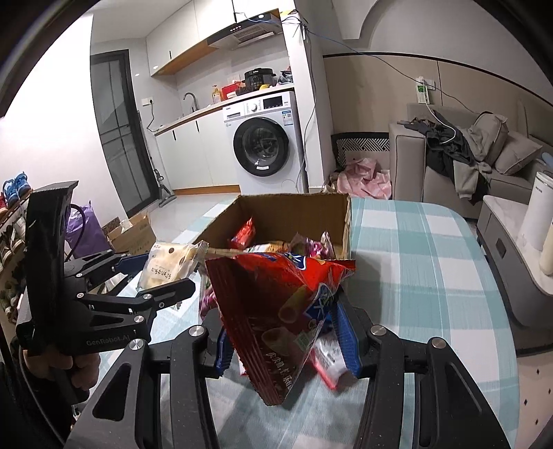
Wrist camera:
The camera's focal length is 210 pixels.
[INFO] closer one (point (291, 259), point (156, 233)): point (291, 259)
[INFO] closest between point (205, 149) and point (380, 293): point (380, 293)
[INFO] point (181, 165) distance to camera: 2.55 metres
